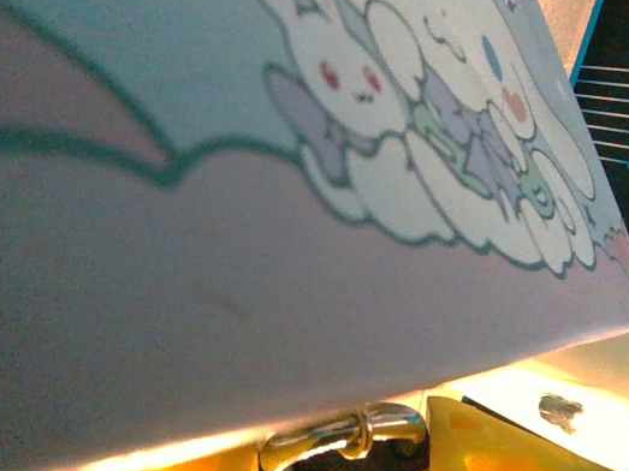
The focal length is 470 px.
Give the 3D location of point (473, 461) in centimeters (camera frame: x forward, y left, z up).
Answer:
(6.6, -2.3, -3.3)

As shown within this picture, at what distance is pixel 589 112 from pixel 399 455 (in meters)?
0.642

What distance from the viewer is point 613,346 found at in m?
0.349

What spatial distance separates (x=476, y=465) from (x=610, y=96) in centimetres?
65.8

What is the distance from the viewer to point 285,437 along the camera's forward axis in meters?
0.083

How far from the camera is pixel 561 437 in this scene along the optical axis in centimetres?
38.8

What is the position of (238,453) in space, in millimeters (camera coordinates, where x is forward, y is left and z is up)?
(70, 12, -33)

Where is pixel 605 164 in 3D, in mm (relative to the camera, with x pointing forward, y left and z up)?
(575, -368, 91)

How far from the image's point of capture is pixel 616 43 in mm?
583

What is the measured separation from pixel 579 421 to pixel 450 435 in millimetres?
373

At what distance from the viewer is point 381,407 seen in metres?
0.084

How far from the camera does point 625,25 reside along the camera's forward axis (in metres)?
0.579

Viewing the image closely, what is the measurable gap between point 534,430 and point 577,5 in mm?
436

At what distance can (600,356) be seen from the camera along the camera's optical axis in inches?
13.75

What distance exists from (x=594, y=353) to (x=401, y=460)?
1.111 ft

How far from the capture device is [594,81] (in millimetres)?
593

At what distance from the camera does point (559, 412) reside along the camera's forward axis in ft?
1.234
